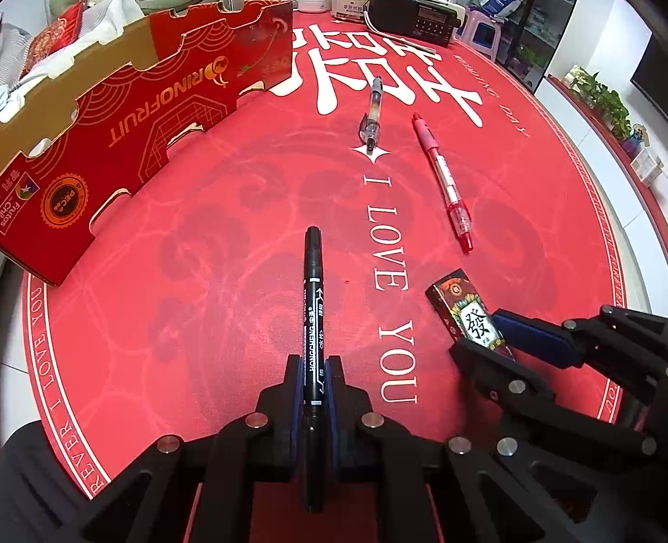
Compute the depth difference, the pink pen located at column 442, row 180 minus the red round mat located at column 226, row 235. Reply in plain English.
Answer:
Just about 1.2 in.
How far away does the marker located at column 313, row 320 sit from the point where this was shot? Reply in plain English.
Answer:
It's 5.0 in away.
the red cardboard box located at column 132, row 129 further from lens than the point at column 113, row 475
Answer:
Yes
What distance is there between the point at column 281, row 420 and the red round mat located at column 226, row 235? Reply in plain English.
Answer:
Looks like 4.3 in.
Distance of the point at column 350, row 231 from the lens? Reply in plain English.
Answer:
Roughly 6.4 in from the viewpoint.
Compare the depth of the point at column 357, row 516 and the point at column 97, row 180. Which is farther? Reply in plain English.
Answer:
Probably the point at column 97, row 180.
